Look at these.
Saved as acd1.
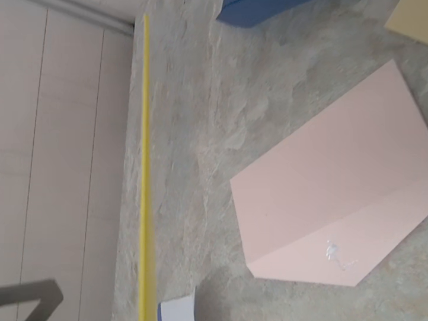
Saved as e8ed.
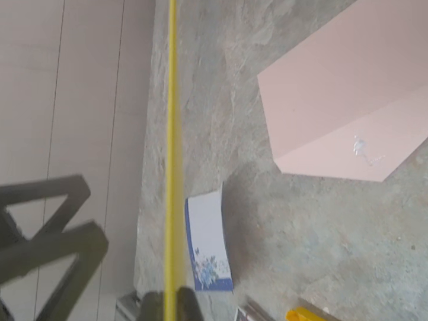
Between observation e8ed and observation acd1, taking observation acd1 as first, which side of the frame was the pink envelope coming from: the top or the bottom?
the bottom
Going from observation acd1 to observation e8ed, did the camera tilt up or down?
down
